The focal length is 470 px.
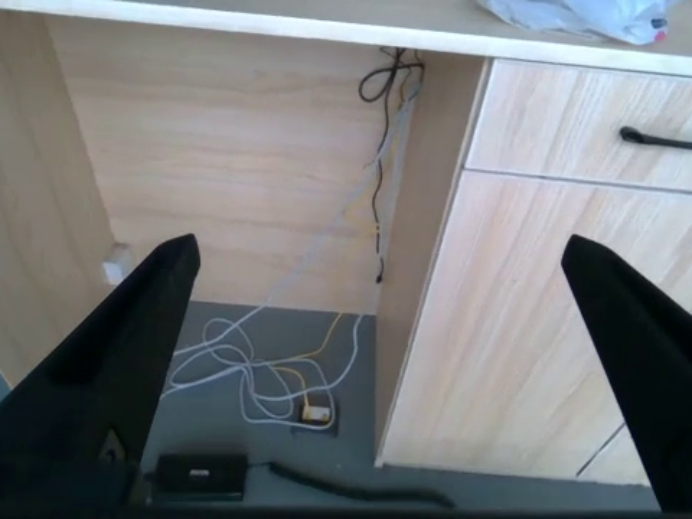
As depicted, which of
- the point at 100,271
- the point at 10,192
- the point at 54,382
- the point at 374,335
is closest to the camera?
the point at 54,382

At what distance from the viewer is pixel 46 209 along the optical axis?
89.8 centimetres

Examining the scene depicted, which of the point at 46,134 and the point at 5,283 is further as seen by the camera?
the point at 46,134

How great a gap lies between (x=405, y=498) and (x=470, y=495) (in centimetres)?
14.4

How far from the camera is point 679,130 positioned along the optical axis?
1.667 feet

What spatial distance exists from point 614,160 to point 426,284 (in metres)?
0.282

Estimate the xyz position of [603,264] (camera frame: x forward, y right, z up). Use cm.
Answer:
(11.4, 6.2, -0.1)

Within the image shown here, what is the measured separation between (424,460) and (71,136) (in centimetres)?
100.7

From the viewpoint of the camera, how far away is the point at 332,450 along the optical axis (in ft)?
3.595

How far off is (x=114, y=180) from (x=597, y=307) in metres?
1.172

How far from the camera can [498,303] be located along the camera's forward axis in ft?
2.266

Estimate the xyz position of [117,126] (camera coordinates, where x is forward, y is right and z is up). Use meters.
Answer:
(1.010, -0.485, 0.283)

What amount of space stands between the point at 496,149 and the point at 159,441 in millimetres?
1003

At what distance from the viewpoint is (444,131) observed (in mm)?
636

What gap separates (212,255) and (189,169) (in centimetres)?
26.4

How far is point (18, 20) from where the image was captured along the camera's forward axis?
0.782m

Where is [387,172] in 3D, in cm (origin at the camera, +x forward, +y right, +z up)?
(105.6, 9.1, 19.2)

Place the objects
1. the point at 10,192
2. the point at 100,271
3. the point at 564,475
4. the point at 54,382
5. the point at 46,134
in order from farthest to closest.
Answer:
the point at 100,271 → the point at 564,475 → the point at 46,134 → the point at 10,192 → the point at 54,382

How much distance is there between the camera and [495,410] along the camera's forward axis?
0.876 meters

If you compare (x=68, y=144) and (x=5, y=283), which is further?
(x=68, y=144)

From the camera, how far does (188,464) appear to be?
1047 millimetres

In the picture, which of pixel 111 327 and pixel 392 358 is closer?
pixel 111 327

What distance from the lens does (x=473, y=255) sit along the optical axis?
2.078 feet
